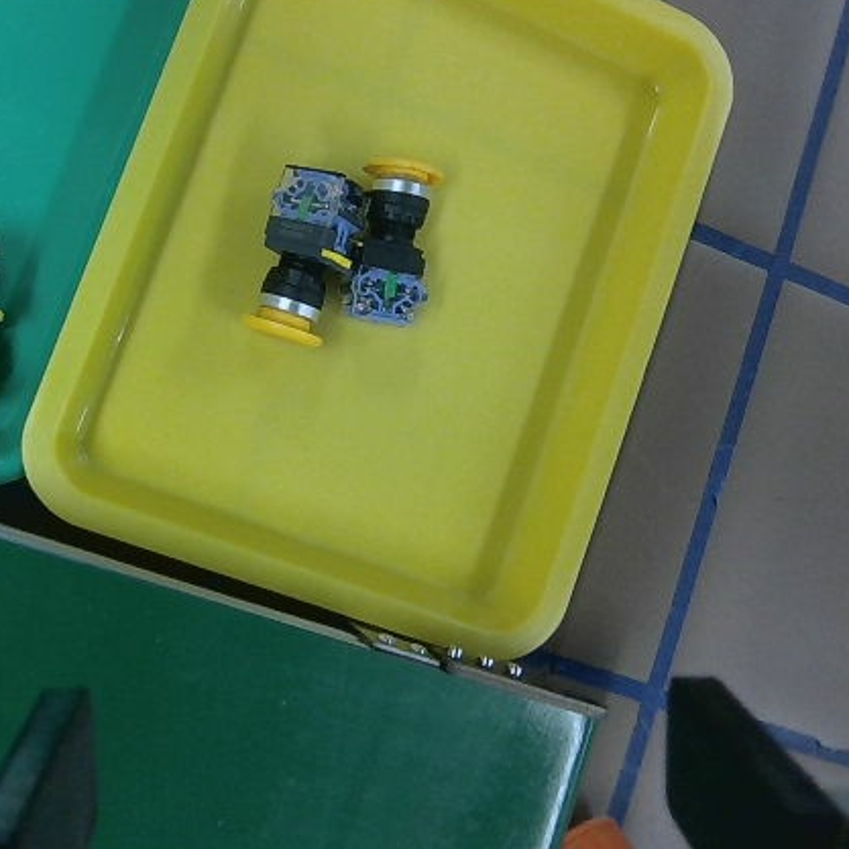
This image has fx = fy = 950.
In the left-right direction, how far is the yellow tray at (406, 479) from the fingers?
Right by 3.7cm
How long is a straight line from the fingertips to the green tray at (11, 5)?
~37.9cm
What is the forward (approach-axis) distance from the jaw tips to the yellow tray at (406, 479)?
~29.8cm
